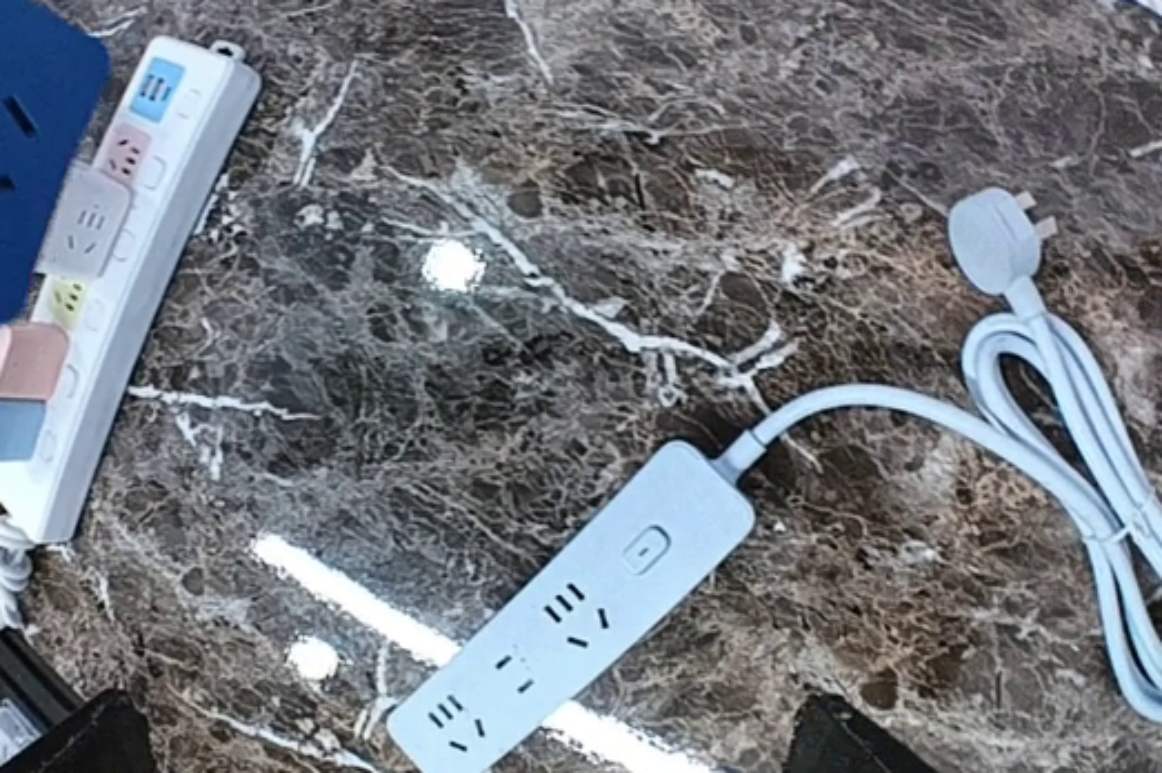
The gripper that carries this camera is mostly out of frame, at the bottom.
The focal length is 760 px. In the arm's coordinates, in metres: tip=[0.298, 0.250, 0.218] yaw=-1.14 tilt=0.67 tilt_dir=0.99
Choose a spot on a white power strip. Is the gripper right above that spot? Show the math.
White power strip: pixel (676, 520)
Where the gripper would land: (670, 560)
Offset right in the image ≈ 0.002 m
Offset up in the image ≈ 0.014 m
Image right, in the arm's axes = (cos(yaw), sin(yaw)) = (cos(-1.14), sin(-1.14)) = (0.418, -0.909)
Image up, in the arm's axes = (-sin(yaw), cos(yaw)) = (0.909, 0.418)
Move = offset right × image right + offset up × image up = 0.002 × (0.418, -0.909) + 0.014 × (0.909, 0.418) = (0.014, 0.004) m
Target = tip + move = (0.298, 0.250) + (0.014, 0.004) = (0.312, 0.254) m
Length of the move = √(0.014² + 0.004²) = 0.015 m
Lined up (within 0.02 m)? 0.015 < 0.02, so yes
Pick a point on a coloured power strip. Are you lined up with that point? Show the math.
Coloured power strip: pixel (192, 94)
Where the gripper would land: (670, 560)
Offset right in the image ≈ -0.233 m
Offset up in the image ≈ 0.223 m
Image right, in the arm's axes = (cos(yaw), sin(yaw)) = (cos(-1.14), sin(-1.14)) = (0.418, -0.909)
Image up, in the arm's axes = (-sin(yaw), cos(yaw)) = (0.909, 0.418)
Move = offset right × image right + offset up × image up = -0.233 × (0.418, -0.909) + 0.223 × (0.909, 0.418) = (0.105, 0.305) m
Target = tip + move = (0.298, 0.250) + (0.105, 0.305) = (0.403, 0.555) m
Length of the move = √(0.105² + 0.305²) = 0.323 m
Lined up (within 0.02 m)? 0.323 ≥ 0.02, so no
